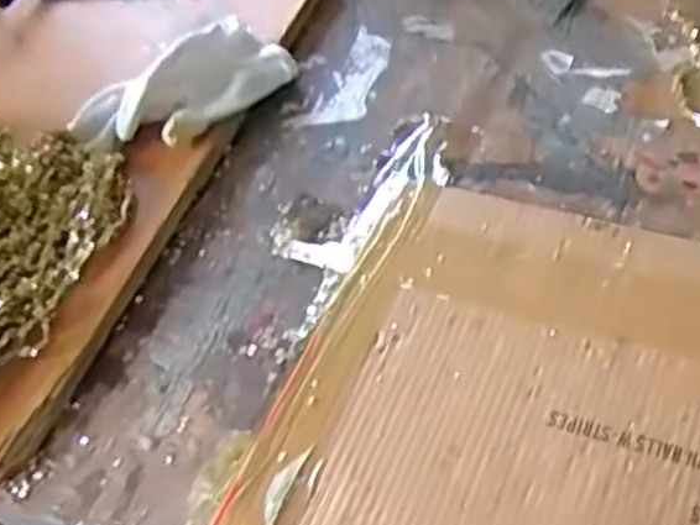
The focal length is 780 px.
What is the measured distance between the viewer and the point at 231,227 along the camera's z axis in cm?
59.8

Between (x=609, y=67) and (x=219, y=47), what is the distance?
0.303 metres

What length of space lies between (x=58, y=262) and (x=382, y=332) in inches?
8.91

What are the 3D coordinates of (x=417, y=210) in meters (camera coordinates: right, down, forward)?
(0.049, -0.035, 0.558)

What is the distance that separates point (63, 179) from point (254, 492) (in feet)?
0.921

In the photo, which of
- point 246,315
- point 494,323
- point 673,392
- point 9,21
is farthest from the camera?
point 9,21

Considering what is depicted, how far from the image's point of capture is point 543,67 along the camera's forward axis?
61.7 centimetres

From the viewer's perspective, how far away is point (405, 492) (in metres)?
0.435

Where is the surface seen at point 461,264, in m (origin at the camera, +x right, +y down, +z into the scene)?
(0.075, 0.002, 0.518)

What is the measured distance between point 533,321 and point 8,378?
33.2cm

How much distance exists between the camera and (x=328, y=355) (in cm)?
50.0

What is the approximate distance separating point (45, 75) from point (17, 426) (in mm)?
319

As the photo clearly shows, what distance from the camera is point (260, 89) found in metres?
0.649

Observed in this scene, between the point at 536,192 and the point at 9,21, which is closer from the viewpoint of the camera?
the point at 536,192

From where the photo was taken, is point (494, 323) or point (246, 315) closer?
point (494, 323)

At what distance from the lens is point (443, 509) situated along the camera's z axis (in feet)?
1.386

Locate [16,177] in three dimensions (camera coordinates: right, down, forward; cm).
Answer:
(-22.1, -5.3, 60.7)

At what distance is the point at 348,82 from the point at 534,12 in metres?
0.163

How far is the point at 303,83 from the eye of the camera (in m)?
0.664

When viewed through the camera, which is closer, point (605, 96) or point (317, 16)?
point (605, 96)

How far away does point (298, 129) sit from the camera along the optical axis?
643mm

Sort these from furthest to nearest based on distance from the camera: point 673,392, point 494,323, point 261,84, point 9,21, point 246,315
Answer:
point 9,21 > point 261,84 > point 246,315 > point 494,323 > point 673,392

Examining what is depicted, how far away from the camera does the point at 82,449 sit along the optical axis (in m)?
0.510
